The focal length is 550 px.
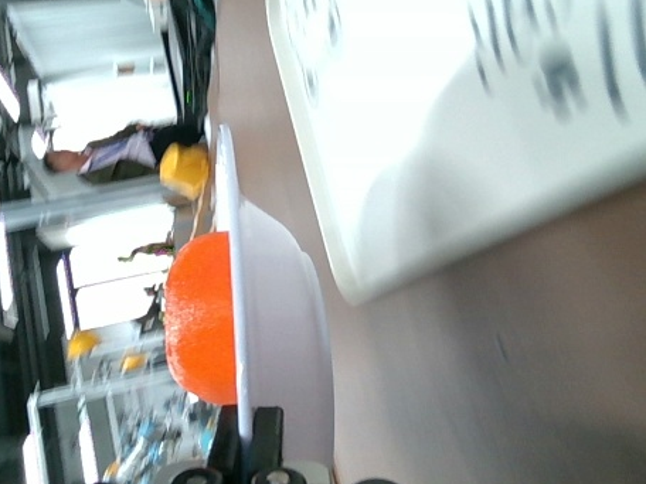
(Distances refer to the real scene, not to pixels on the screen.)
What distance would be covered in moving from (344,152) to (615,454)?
247 mm

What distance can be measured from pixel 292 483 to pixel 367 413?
37.7 centimetres

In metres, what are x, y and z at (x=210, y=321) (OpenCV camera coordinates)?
(-0.040, 0.028, 0.194)

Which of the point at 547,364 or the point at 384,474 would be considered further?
the point at 384,474

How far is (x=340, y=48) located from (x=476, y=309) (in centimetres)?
18.8

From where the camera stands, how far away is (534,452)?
0.244 metres

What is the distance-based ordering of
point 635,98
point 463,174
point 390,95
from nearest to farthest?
point 635,98
point 463,174
point 390,95

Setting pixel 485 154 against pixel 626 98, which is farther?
pixel 485 154

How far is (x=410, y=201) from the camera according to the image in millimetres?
300

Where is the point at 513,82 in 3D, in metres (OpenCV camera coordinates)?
(0.069, -0.058, 0.202)

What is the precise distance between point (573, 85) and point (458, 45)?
6.7 centimetres

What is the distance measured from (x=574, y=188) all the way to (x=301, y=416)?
11.4cm

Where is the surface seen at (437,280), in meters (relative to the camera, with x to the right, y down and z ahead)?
(0.061, 0.021, 0.301)

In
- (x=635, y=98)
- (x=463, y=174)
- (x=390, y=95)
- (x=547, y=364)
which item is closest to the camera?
(x=635, y=98)

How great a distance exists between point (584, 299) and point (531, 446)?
85 millimetres

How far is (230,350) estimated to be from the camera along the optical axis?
190 millimetres

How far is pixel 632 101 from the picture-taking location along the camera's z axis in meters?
0.156

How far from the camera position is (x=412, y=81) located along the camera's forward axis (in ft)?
0.894

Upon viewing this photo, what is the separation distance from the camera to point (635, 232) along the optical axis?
17.0 centimetres

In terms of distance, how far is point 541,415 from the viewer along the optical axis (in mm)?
233

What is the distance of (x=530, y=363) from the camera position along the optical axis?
233mm

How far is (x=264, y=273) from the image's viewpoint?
171 millimetres

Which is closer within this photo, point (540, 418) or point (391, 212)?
point (540, 418)
